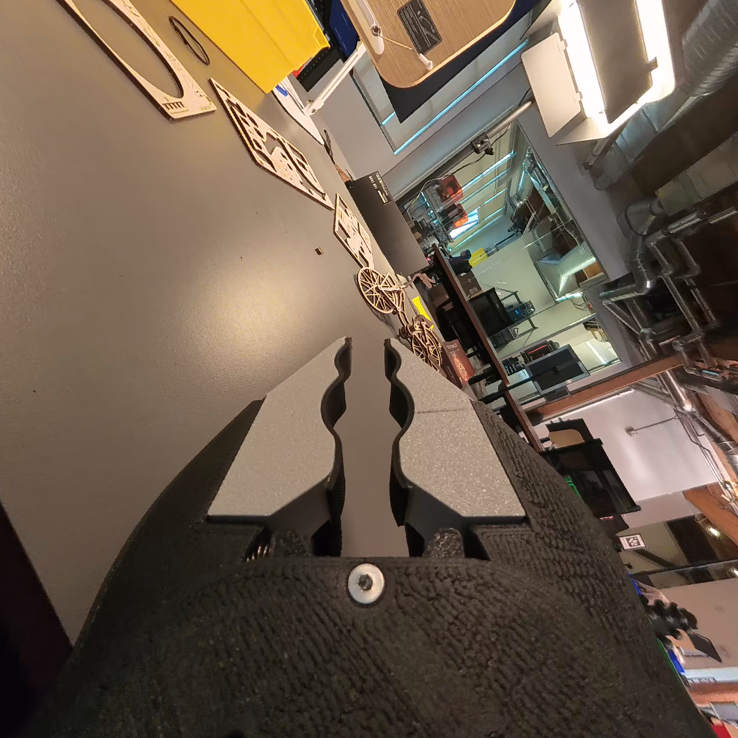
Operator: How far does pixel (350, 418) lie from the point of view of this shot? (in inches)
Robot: The camera is 8.6 in from pixel (350, 418).
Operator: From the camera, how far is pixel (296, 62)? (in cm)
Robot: The camera is 40.1 cm from pixel (296, 62).
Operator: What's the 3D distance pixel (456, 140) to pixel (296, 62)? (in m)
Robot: 5.364 m or so.
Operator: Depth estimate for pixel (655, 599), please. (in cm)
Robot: Looks like 231.7 cm.
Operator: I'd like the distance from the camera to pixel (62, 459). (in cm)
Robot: Somewhere near 8.4 cm.
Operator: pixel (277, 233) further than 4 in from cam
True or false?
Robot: true
